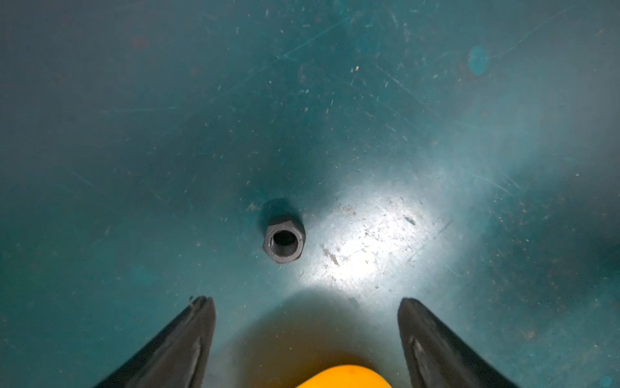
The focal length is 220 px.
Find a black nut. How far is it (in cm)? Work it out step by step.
Position in the image: (285, 235)
Edges: (279, 263), (289, 217)
Span in the image = √((289 - 279)² + (263 - 217)²) = 47 px
Real span ≈ 2.7 cm
Distance = focal length · real span / span in the image = 220 · 2.7 / 47 = 12.6 cm
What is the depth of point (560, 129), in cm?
13.4
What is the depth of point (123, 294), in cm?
13.9
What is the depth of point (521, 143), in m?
0.13
